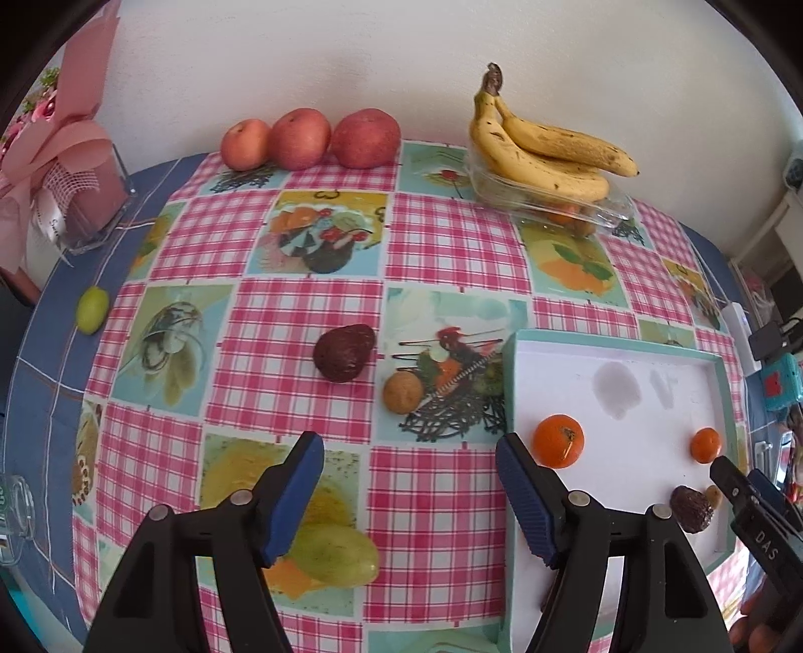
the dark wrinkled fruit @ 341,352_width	3.4 cm
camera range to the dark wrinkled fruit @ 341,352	18.5 cm
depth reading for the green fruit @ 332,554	13.2 cm
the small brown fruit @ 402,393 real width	2.4 cm
